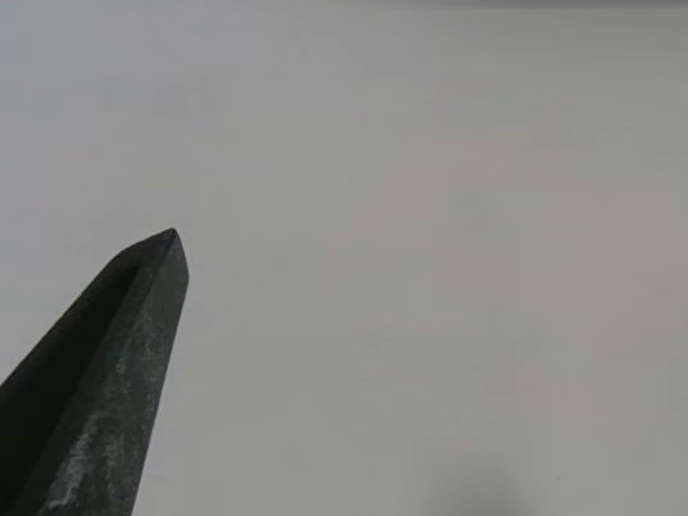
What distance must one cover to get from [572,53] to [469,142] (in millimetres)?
87

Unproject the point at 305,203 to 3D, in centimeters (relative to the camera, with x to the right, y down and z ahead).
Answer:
(-1.3, -2.0, 30.4)

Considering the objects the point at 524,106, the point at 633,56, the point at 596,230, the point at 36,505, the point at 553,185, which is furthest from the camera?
the point at 633,56

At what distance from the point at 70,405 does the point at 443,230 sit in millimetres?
209

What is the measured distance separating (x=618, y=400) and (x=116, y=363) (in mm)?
165

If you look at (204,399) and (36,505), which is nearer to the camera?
(36,505)

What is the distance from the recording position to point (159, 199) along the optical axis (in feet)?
1.030

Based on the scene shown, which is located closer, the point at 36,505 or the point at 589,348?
the point at 36,505

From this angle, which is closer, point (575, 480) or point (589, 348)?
point (575, 480)

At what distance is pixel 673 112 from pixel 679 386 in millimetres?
148

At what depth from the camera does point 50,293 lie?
27.9 cm

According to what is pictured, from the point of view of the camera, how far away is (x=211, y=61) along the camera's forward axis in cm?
39.2

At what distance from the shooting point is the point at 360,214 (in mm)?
297

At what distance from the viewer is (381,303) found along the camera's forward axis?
26.1 centimetres

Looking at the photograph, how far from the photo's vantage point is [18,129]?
1.177ft

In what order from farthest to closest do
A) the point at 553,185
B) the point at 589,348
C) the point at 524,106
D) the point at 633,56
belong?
the point at 633,56, the point at 524,106, the point at 553,185, the point at 589,348

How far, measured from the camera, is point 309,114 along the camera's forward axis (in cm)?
35.0

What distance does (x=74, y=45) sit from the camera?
0.415 meters

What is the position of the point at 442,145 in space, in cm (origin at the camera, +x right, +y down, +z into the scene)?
(3.9, -4.4, 32.5)

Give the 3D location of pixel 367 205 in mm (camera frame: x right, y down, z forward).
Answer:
(9, -19, 300)

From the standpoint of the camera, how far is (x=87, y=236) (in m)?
0.300

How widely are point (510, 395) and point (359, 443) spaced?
44 mm

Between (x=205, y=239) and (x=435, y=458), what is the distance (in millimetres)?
120
